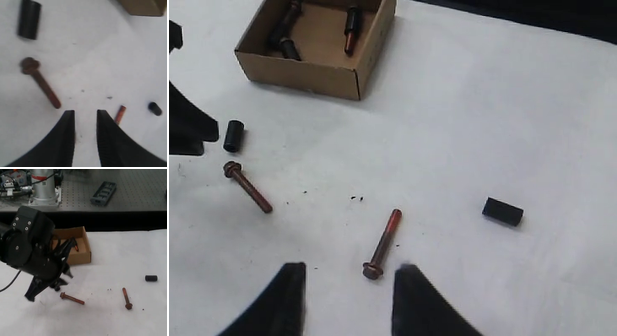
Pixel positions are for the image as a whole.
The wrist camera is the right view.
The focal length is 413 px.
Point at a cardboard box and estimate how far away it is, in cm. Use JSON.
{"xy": [304, 75], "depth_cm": 47.4}
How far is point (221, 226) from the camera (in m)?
0.434
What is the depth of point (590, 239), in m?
0.387
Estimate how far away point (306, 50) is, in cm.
53.4
